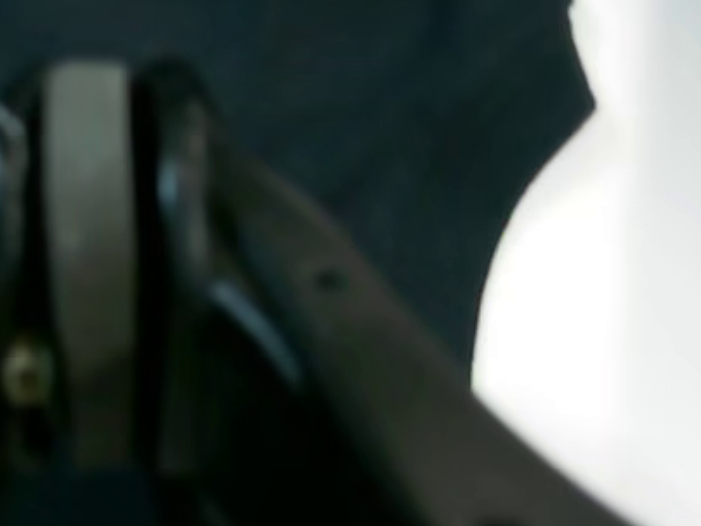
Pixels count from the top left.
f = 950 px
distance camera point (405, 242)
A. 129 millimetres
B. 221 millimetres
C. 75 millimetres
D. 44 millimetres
B
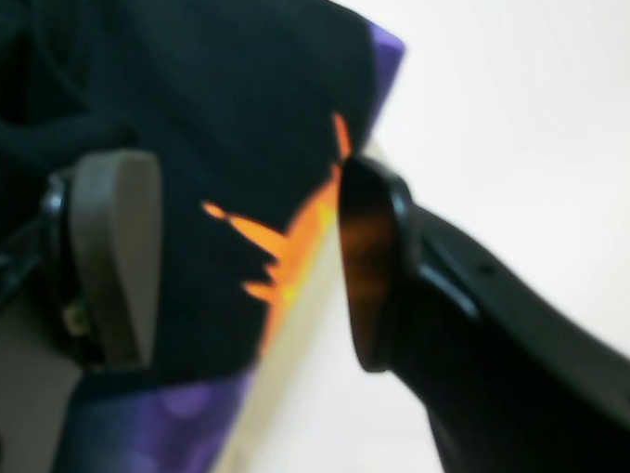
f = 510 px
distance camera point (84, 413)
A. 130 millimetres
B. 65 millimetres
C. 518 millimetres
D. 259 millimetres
A
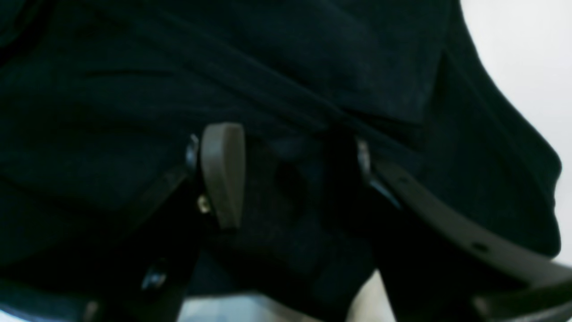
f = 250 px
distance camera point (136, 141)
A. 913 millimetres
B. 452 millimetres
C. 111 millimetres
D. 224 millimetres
C
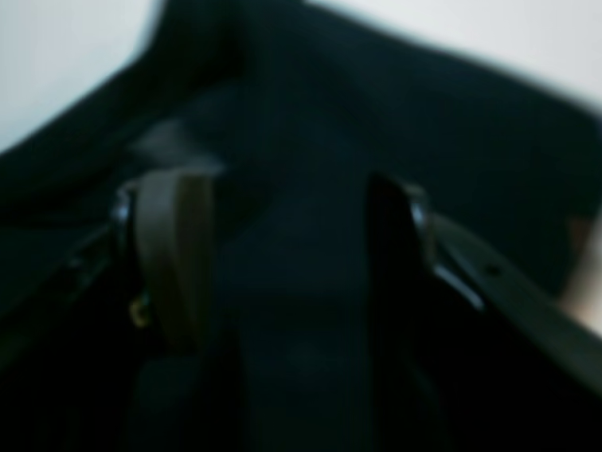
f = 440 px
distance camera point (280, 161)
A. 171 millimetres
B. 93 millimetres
A
